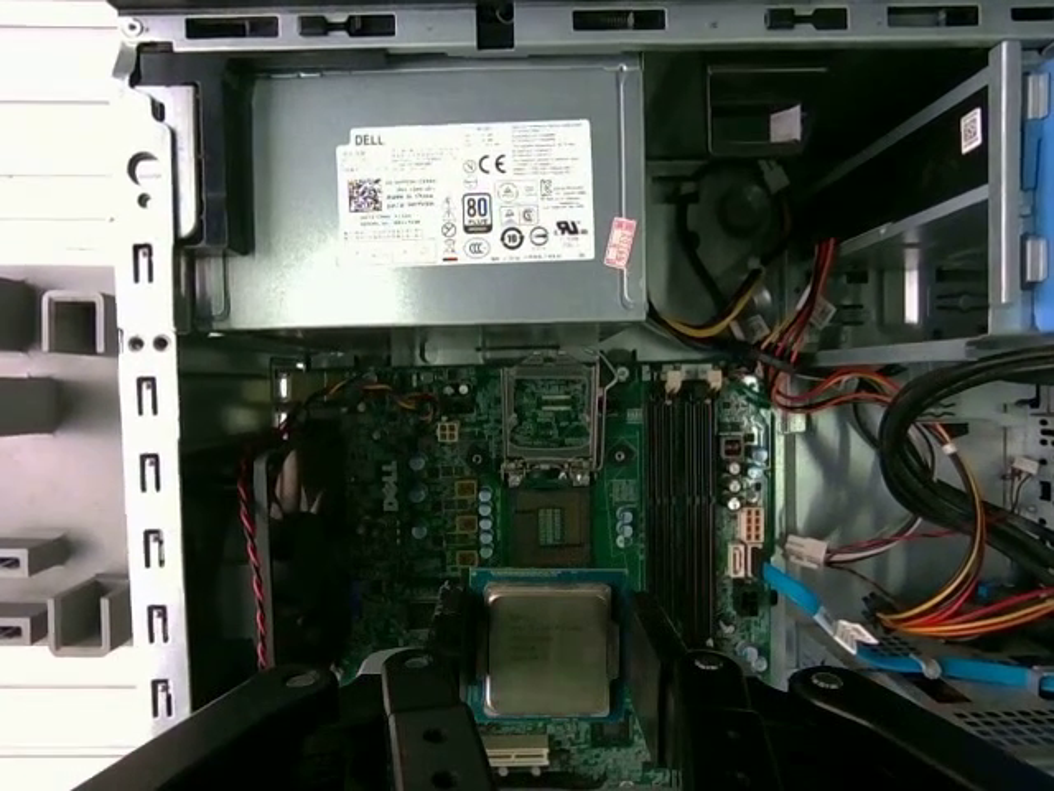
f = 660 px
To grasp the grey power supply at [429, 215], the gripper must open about 7.9 cm.
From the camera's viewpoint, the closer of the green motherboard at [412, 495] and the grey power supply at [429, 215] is the grey power supply.
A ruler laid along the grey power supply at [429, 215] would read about 11.9 cm.
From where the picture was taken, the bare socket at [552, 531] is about 34.5 cm away.
